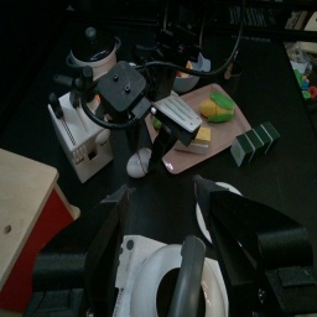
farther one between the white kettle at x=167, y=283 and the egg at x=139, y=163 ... The egg
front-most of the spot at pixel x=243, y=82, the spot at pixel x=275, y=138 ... The spot at pixel x=275, y=138
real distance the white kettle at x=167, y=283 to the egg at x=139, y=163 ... 20 centimetres
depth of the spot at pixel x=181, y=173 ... 40 centimetres
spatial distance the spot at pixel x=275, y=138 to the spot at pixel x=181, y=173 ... 21 centimetres
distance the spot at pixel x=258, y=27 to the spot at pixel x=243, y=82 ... 26 centimetres
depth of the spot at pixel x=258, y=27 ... 69 centimetres
